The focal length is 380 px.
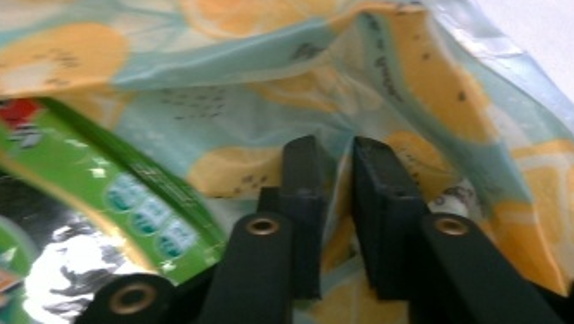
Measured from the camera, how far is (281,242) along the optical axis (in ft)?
0.217

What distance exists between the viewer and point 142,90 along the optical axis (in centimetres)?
9.1

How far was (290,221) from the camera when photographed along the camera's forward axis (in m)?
0.073

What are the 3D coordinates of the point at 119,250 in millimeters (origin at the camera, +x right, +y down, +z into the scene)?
(-45, 24, 103)

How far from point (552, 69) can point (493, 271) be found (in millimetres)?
143

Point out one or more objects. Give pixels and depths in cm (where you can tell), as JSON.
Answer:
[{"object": "bag", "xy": [419, 83]}, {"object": "green packet", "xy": [66, 188], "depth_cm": 10.7}]

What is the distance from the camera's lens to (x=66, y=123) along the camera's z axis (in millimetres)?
90

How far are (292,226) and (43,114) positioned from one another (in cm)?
6.7

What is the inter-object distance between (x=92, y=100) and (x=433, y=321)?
0.284 ft

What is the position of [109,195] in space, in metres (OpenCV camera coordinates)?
(-0.049, 0.009, 0.106)

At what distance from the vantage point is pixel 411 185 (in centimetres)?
7.6

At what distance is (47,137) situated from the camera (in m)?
0.101

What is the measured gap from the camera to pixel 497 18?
164 millimetres

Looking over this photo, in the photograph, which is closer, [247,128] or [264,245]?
[264,245]

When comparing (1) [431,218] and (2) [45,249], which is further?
(2) [45,249]

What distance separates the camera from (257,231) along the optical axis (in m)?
0.070

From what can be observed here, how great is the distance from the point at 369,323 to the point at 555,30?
164 mm
